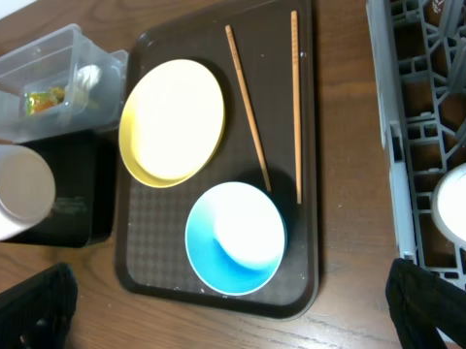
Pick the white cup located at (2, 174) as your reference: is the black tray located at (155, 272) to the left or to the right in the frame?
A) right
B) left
A) right
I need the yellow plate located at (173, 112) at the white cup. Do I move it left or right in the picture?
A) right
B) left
B) left
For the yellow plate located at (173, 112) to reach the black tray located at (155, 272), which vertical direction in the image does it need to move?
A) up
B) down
B) down
